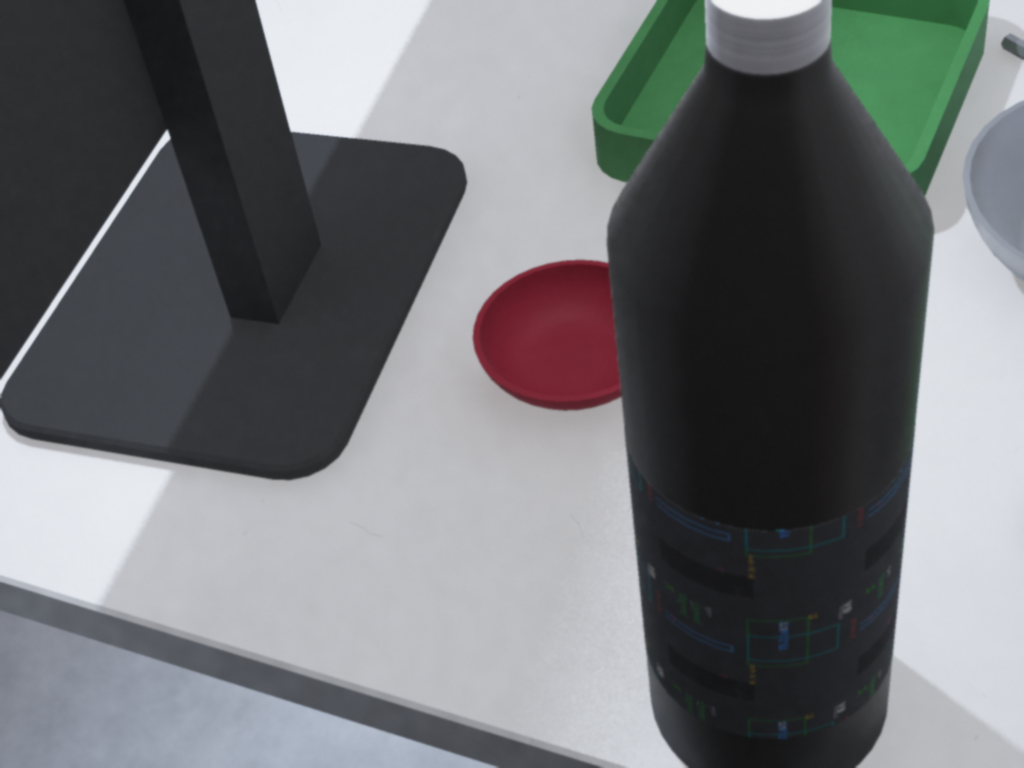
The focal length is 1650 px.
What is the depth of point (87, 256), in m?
0.832
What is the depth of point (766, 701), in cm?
54.3
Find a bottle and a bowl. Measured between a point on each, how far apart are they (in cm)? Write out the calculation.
Bottle: at (770, 396), depth ≈ 43.4 cm
Bowl: at (552, 336), depth ≈ 75.1 cm
Gap in the image plane ≈ 5.5 cm
Depth gap = 75.1 - 43.4 = 31.7 cm
Straight-line distance = √(gap in the image plane² + depth gap²) = √(5.5² + 31.7²) = 32.2 cm
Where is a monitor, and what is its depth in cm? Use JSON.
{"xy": [150, 281], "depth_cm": 79.9}
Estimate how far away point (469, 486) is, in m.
0.702
